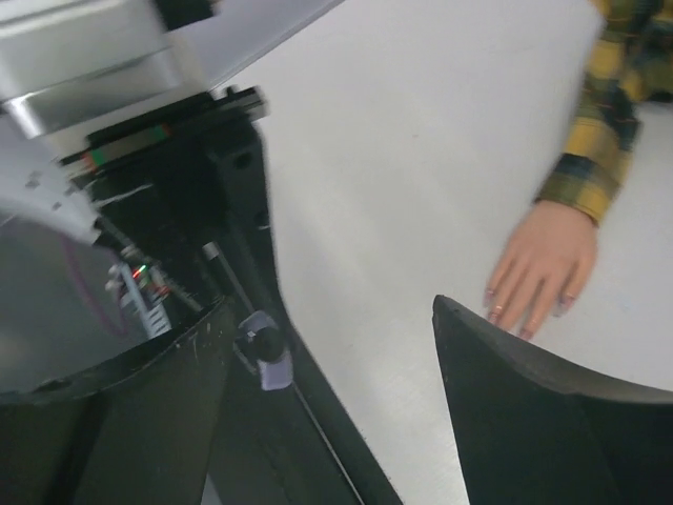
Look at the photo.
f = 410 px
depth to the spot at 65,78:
3.7 in.
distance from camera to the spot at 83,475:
2.5 in.
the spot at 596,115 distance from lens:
17.6 in.
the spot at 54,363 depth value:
21.3 in.
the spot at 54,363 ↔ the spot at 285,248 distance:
13.6 in.
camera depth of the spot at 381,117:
22.6 in.
